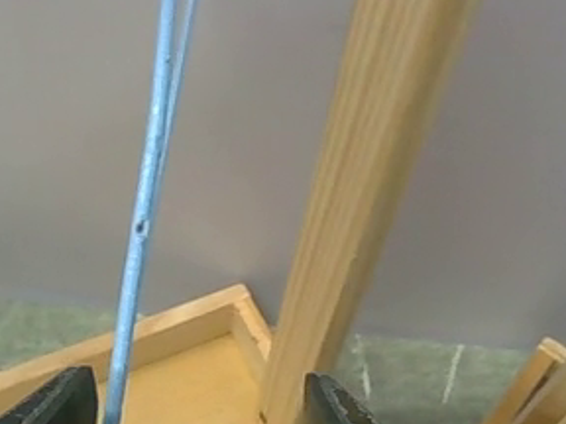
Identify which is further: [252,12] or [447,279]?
[447,279]

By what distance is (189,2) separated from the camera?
447 mm

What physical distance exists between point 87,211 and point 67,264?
0.233 feet

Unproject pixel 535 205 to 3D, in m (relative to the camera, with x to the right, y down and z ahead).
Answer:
(0.177, -0.004, 0.559)

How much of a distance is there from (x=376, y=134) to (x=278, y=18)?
6.65 inches

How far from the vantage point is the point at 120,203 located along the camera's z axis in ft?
1.901

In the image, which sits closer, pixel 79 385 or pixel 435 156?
pixel 79 385

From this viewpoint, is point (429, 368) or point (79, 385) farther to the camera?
point (429, 368)

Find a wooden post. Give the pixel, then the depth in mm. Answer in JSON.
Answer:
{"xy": [390, 136], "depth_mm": 313}

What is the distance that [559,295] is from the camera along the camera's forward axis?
636 mm

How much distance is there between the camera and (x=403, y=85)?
29.3 cm

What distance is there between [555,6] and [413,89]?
0.192m

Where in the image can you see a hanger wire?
(144, 214)

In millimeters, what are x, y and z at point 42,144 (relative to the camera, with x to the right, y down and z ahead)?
(-170, -47, 539)

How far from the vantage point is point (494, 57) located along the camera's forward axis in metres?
0.468

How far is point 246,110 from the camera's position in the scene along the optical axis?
512 millimetres

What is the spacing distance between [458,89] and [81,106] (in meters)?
0.242

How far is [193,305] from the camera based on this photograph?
618 mm

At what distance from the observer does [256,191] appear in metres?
0.567
